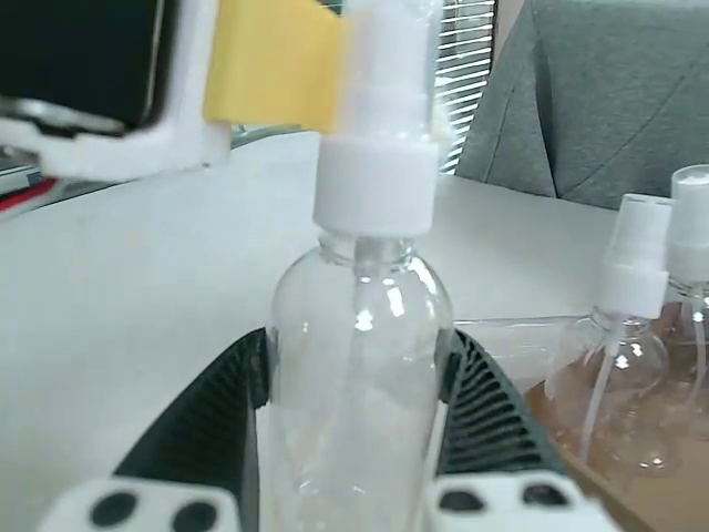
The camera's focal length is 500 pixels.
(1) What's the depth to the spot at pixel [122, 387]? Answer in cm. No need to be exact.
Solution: 32 cm.
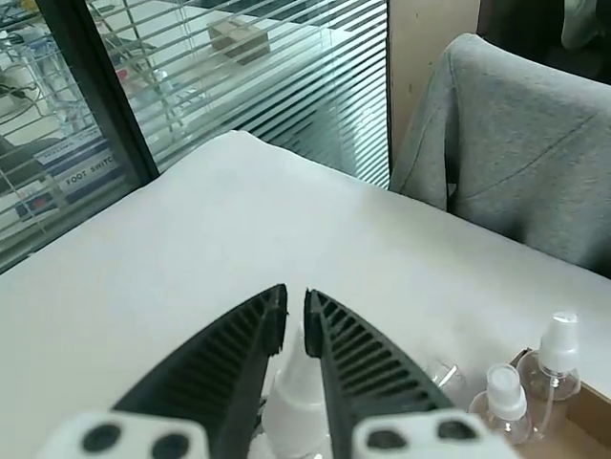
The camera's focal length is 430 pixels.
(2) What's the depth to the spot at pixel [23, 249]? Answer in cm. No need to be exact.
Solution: 65 cm.
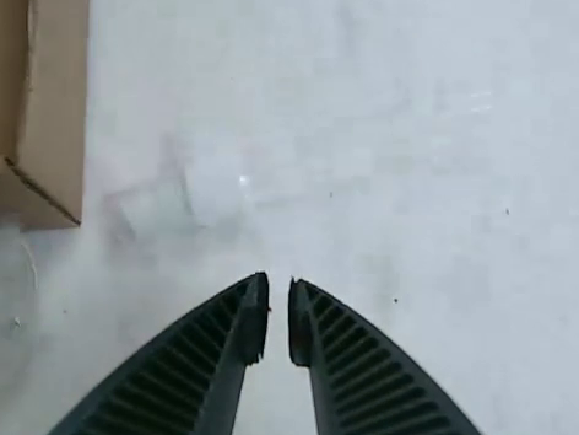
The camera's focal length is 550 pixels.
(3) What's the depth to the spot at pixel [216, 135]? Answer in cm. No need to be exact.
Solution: 23 cm.
